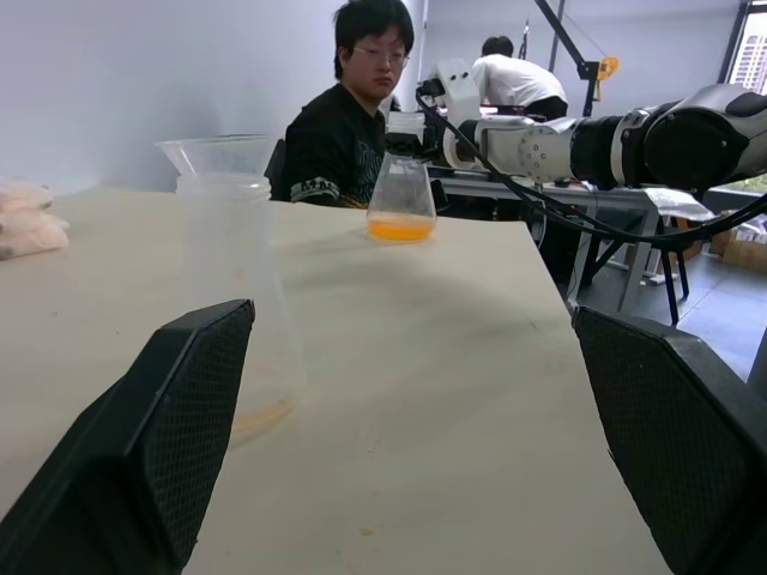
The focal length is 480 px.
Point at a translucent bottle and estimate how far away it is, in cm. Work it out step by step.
Location: (400, 209)
Edges: (397, 240), (413, 159)
Size in the image = √((413 - 397)² + (240 - 159)²) = 83 px
Physical size ≈ 10.0 cm
Distance from the camera = focal length × physical size / size in the image = 480 × 10.0 / 83 = 57.8 cm
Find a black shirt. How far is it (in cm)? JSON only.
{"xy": [333, 140], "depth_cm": 100.2}
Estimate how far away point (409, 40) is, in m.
0.982
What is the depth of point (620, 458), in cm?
8.4
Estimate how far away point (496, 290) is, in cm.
46.3
